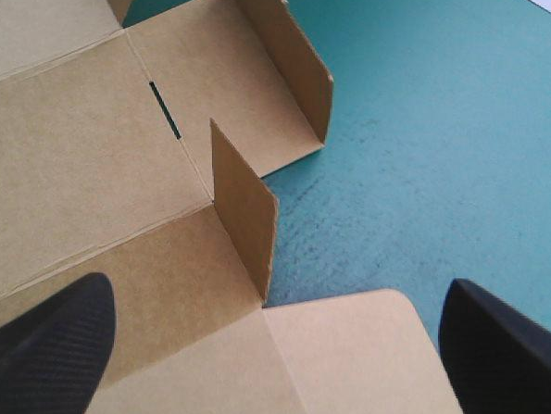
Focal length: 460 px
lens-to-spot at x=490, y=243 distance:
362 mm
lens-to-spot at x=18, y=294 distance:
329 mm
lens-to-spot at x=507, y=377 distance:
94 mm
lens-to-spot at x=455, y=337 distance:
115 mm
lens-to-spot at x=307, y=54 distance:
327 mm
